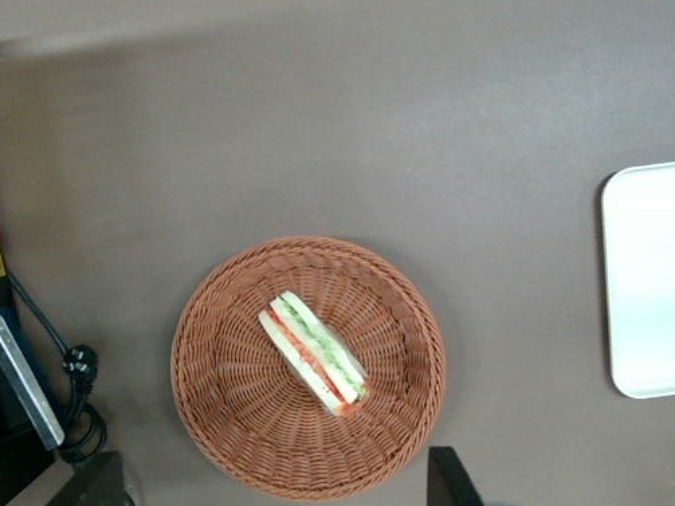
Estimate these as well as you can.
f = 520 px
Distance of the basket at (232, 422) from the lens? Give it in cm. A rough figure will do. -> 59 centimeters
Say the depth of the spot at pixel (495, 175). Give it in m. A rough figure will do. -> 0.58 meters
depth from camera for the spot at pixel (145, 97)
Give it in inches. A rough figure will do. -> 23 inches
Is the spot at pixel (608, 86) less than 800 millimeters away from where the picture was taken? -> Yes
